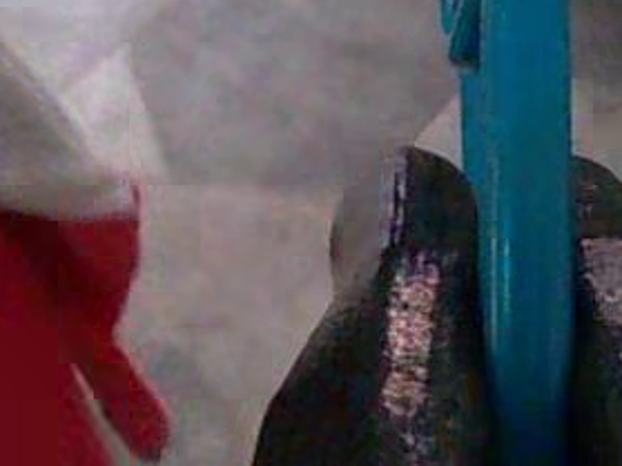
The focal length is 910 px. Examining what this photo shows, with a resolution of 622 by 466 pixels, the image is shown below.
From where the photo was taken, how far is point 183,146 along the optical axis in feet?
2.762

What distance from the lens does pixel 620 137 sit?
0.862 m

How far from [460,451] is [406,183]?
2.6cm

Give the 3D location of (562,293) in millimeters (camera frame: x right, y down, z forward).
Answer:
(18, 4, 64)

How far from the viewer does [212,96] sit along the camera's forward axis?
0.863 meters

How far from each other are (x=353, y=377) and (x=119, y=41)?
2.812ft

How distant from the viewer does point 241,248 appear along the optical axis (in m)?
0.809

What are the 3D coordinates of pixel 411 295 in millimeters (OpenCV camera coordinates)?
(7, 5, 65)

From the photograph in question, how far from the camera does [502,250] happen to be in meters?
0.065

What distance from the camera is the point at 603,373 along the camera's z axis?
6.0 centimetres

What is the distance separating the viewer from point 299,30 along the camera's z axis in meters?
0.900

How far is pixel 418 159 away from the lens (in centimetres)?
7.9

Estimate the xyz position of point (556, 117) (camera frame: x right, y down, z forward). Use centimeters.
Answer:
(1.9, -0.9, 6.7)

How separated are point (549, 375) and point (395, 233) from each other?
0.64 inches

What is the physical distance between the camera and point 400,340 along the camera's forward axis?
0.204 ft
